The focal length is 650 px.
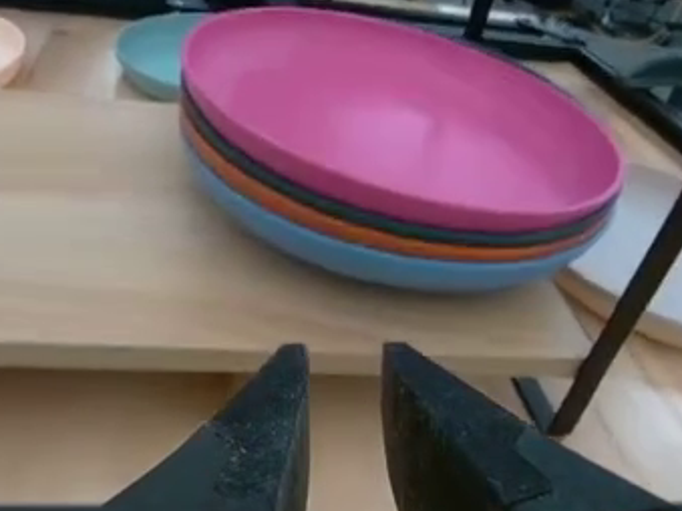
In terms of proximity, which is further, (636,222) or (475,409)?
(636,222)

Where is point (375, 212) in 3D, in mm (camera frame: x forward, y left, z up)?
(217, -11, 14)

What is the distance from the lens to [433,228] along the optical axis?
218 mm

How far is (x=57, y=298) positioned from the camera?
0.223 meters

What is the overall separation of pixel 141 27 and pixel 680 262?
1.381 feet

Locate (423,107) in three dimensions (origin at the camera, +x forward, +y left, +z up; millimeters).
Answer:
(345, -42, 77)

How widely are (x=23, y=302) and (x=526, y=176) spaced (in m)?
0.219

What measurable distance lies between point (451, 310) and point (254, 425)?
0.639ft

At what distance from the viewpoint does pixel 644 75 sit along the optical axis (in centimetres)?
61.6

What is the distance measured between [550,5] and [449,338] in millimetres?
3666

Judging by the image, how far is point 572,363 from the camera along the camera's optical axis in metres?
0.254

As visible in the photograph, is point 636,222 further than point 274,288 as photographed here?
Yes

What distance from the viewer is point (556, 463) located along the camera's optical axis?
0.221 ft

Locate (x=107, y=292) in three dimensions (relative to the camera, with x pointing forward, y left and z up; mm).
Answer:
(230, 84, -13)

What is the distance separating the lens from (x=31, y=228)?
25.0 centimetres

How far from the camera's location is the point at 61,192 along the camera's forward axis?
273mm

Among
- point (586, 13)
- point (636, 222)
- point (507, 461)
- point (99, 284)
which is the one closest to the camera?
point (507, 461)

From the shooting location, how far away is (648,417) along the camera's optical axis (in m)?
0.296

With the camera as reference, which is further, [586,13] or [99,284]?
[586,13]

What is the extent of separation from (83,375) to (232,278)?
2.77 inches

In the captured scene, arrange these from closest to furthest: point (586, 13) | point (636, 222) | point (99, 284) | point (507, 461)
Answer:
point (507, 461) < point (99, 284) < point (636, 222) < point (586, 13)

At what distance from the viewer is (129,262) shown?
0.245 m
